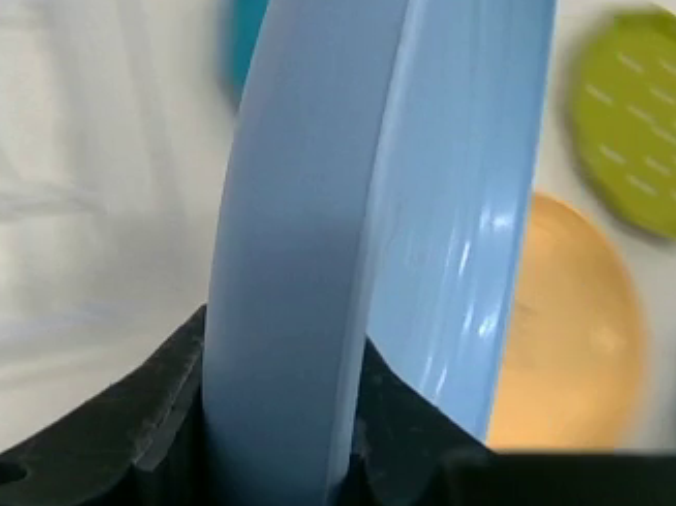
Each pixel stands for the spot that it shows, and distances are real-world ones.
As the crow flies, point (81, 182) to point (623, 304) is 38.1 cm.
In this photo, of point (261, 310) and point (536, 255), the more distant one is point (536, 255).
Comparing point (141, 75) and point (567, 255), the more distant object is point (567, 255).
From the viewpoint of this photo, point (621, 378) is 57.7 cm away.
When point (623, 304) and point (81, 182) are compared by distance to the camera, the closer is point (81, 182).
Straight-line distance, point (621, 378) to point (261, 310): 53.9 cm.
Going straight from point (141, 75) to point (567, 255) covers 31.3 cm.
